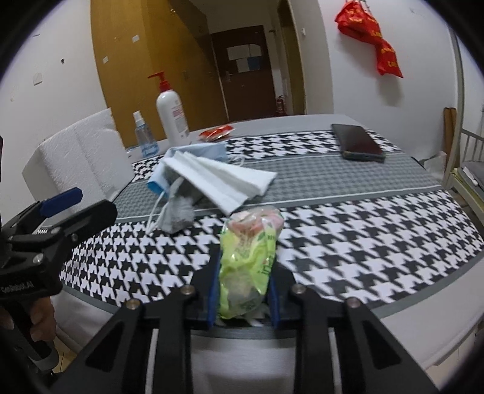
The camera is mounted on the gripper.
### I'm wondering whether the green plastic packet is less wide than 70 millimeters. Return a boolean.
True

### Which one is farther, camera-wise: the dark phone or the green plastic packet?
dark phone

